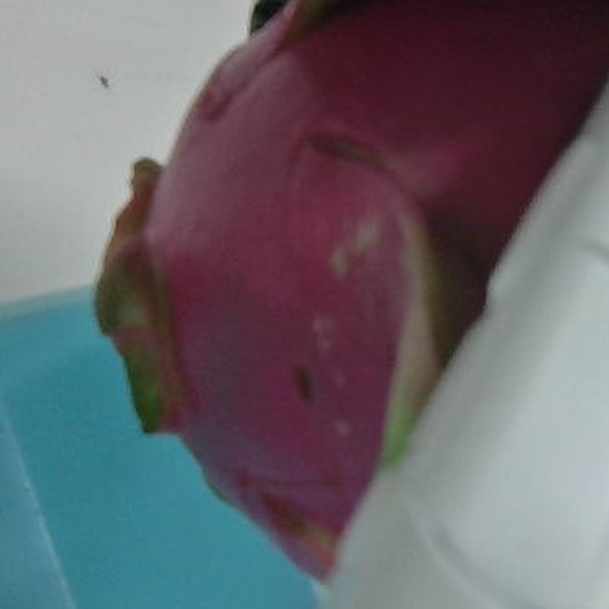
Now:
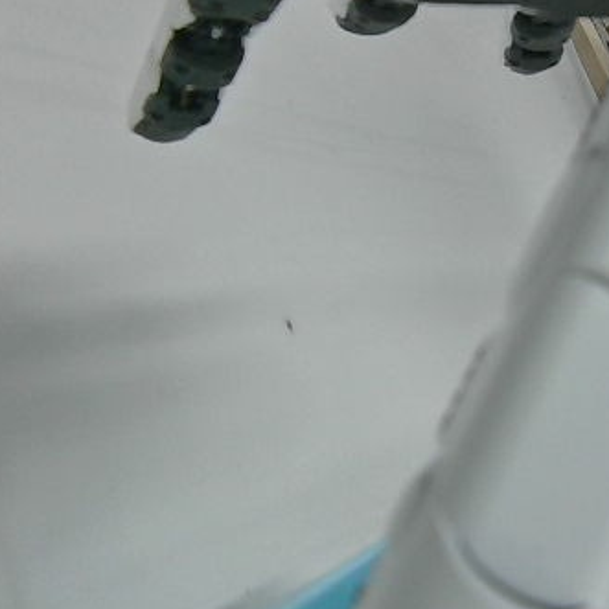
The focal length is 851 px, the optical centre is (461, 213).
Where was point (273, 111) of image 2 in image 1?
out of view
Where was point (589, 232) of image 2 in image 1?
moved
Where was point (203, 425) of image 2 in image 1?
out of view
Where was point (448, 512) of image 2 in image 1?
moved
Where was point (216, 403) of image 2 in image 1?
out of view
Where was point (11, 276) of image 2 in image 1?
out of view
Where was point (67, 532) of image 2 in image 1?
out of view
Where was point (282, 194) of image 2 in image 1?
out of view
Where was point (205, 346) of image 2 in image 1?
out of view
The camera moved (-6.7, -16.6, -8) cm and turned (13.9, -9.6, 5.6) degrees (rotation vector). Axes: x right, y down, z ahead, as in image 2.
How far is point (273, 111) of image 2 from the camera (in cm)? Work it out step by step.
Match in image 1: out of view, so can't triangulate
Estimated depth ≈ 50.7 cm
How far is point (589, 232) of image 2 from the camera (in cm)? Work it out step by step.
Match in image 1: it moved, so can't triangulate
Estimated depth ≈ 6.9 cm
